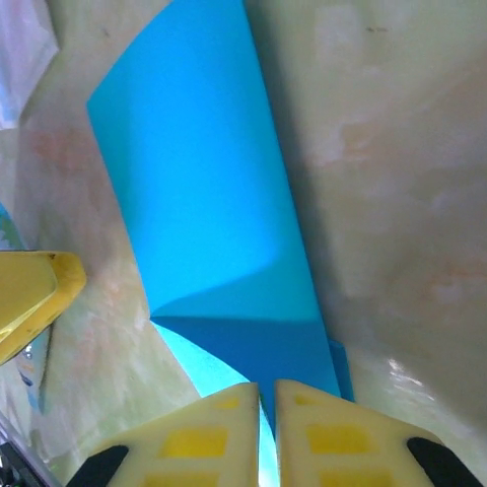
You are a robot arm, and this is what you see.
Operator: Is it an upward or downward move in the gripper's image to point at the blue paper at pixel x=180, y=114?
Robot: Up in the wrist-cam view.
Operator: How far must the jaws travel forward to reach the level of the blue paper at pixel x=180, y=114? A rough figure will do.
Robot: That'd be 7 cm.
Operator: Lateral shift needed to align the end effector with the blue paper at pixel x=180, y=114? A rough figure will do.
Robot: From here, 3 cm to the left.
